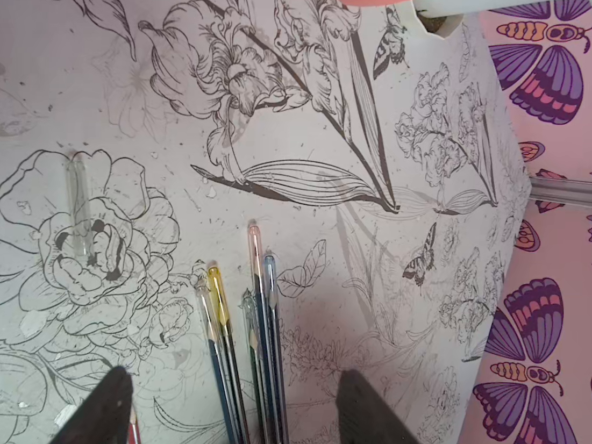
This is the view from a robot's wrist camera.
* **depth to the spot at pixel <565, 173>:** 0.788 meters.
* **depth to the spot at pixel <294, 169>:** 0.291 meters.
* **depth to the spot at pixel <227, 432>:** 0.287 meters.
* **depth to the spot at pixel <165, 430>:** 0.244 meters.
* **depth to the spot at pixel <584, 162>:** 0.739 meters.
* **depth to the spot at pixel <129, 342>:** 0.211 meters.
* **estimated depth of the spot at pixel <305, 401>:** 0.357 meters.
